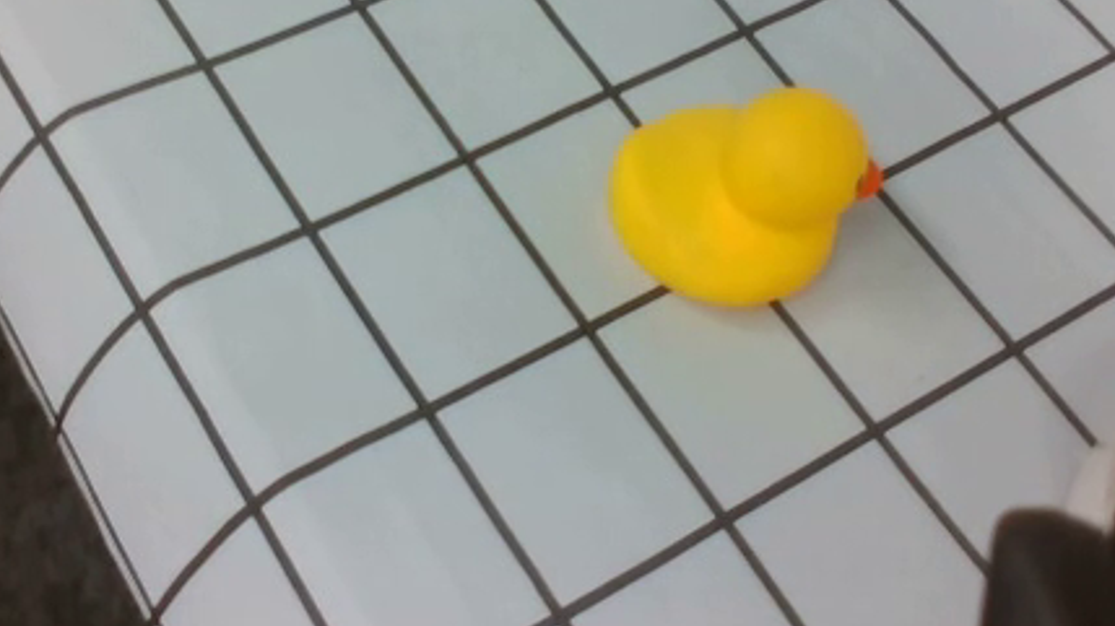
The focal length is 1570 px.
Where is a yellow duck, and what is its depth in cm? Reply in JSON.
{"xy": [739, 201], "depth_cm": 32.7}
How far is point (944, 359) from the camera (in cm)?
34.9
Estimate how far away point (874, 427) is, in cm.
33.7
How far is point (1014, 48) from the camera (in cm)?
40.1
